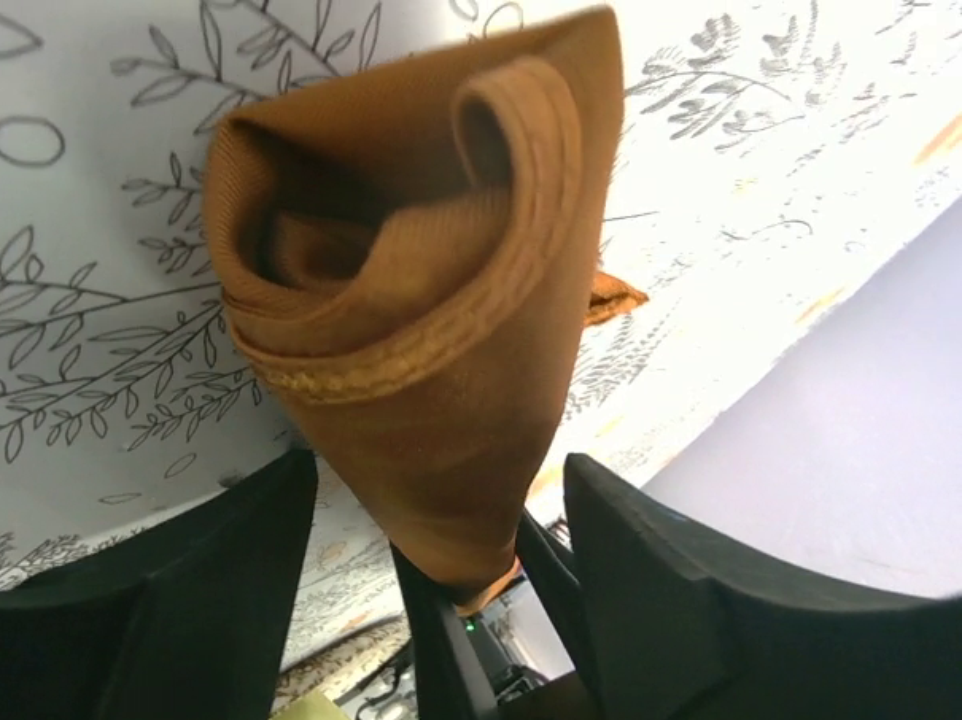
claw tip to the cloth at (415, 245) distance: 9 cm.
